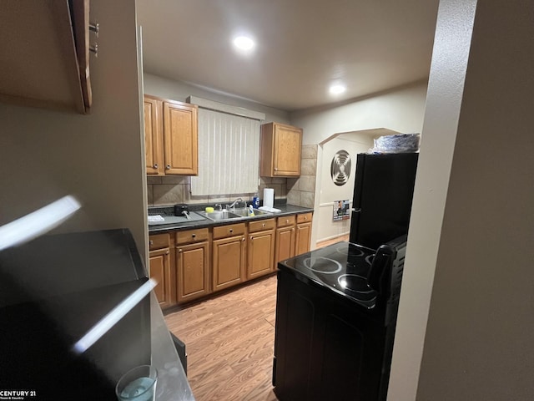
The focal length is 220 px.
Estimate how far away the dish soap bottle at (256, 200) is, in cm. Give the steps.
Opposite edges: (255, 192), (255, 208)
Actual size ≈ 24.4 cm
Size in pixels = 208 - 192 = 16 px
Distance from the camera = focal length × actual size / size in pixels = 220 × 24.4 / 16 = 335.5 cm
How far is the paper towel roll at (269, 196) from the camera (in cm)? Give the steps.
Opposite edges: (269, 188), (269, 207)
Actual size ≈ 30.5 cm
Size in pixels = 207 - 188 = 19 px
Distance from the camera = focal length × actual size / size in pixels = 220 × 30.5 / 19 = 353.2 cm
